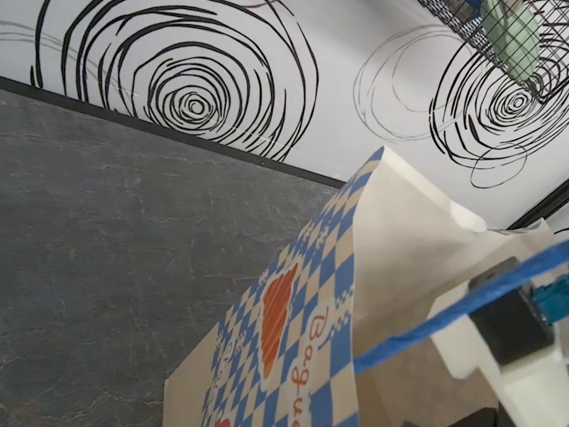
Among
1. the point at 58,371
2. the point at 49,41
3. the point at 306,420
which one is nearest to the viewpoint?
the point at 306,420

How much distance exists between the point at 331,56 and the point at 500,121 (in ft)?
1.100

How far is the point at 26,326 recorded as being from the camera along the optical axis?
35.0 centimetres

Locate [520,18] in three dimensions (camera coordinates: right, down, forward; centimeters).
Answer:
(19.3, -15.0, 30.4)

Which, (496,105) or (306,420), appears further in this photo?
(496,105)

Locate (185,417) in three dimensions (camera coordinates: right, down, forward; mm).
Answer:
(-59, 123, 289)

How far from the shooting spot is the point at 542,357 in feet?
0.451

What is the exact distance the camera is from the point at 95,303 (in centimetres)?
38.0

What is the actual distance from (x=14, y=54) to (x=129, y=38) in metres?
0.108

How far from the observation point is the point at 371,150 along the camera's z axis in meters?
0.668

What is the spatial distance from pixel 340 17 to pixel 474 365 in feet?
1.473

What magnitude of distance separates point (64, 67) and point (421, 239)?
45.3cm

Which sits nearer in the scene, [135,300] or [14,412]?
[14,412]

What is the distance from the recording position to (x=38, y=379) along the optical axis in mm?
332

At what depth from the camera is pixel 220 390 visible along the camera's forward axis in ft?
0.749

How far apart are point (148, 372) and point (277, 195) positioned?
26.3 centimetres

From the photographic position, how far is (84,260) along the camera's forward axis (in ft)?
1.308

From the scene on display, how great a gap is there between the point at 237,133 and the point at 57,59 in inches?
8.20

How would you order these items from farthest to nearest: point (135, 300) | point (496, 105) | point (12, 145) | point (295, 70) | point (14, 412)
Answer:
point (496, 105)
point (295, 70)
point (12, 145)
point (135, 300)
point (14, 412)

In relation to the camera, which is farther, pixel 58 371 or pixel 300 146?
pixel 300 146

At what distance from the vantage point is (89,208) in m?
0.431

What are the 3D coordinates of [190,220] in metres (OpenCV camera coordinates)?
(-0.093, 0.007, 0.475)

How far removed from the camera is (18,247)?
0.381m
